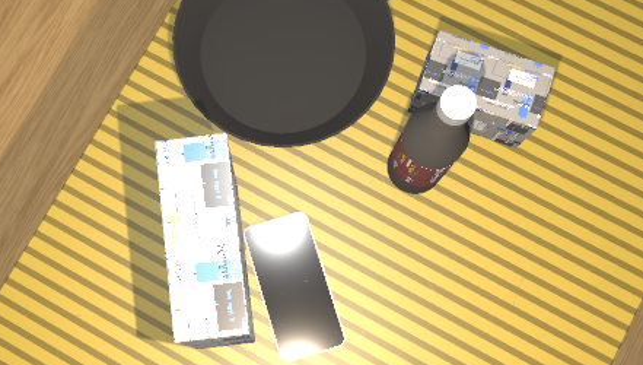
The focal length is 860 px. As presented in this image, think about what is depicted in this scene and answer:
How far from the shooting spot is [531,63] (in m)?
0.900

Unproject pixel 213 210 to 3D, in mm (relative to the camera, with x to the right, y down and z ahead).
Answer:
(-89, 23, 706)

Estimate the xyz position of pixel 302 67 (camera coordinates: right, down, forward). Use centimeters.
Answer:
(-2.2, -12.8, 96.6)

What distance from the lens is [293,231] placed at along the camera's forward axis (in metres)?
0.922

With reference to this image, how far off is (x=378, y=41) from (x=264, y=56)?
0.127m

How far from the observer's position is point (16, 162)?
1.591m

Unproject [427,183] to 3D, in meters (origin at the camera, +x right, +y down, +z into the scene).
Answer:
(0.108, 0.001, 0.894)

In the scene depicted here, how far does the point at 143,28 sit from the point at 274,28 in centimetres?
75.7

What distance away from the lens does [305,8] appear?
0.982 m

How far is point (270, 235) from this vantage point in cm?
92.0

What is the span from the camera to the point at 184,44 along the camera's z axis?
3.076ft

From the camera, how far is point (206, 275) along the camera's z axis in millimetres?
694

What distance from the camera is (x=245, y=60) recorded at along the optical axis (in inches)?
37.98

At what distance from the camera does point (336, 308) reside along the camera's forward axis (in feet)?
2.977
